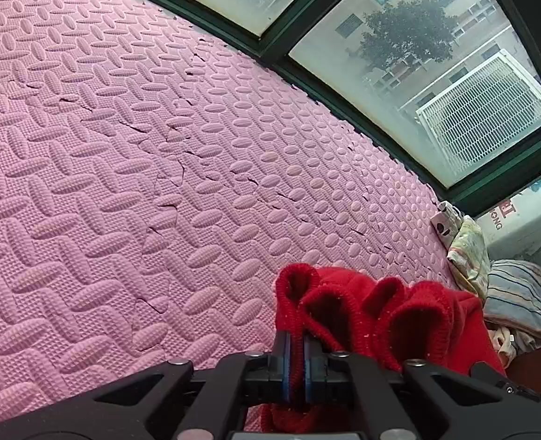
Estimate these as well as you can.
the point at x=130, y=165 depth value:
261 millimetres
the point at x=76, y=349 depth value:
162 millimetres
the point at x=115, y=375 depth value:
169 millimetres
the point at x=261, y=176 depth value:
363 millimetres
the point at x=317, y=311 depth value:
130 millimetres
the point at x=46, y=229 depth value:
188 millimetres
